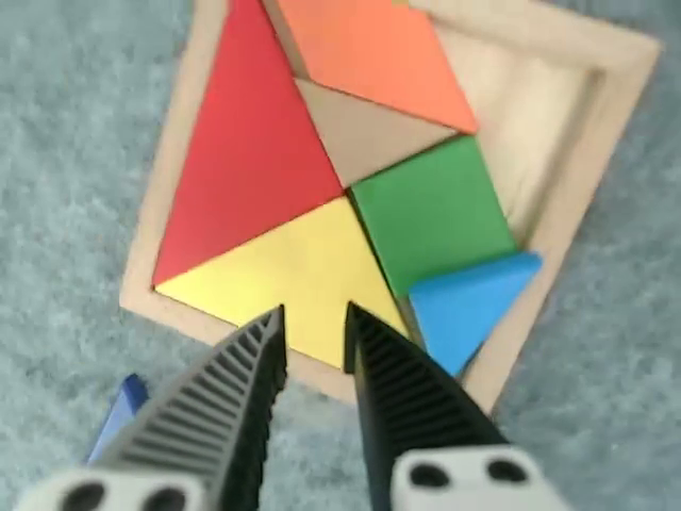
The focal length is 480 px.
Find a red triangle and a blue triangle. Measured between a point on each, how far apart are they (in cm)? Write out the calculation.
Red triangle: at (251, 160), depth ~ 14.2 cm
Blue triangle: at (468, 303), depth ~ 13.6 cm
Gap in the image plane ~ 7.5 cm
Depth gap = 14.2 - 13.6 = 0.6 cm
Total distance = sqrt(gap in the image plane**2 + depth gap**2) = sqrt(7.5**2 + 0.6**2) = 7.5 cm
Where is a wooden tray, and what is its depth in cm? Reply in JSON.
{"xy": [614, 92], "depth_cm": 12.0}
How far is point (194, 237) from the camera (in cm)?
15.0
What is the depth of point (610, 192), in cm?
13.2
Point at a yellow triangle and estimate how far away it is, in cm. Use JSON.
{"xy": [287, 277], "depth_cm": 14.6}
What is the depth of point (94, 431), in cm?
17.8
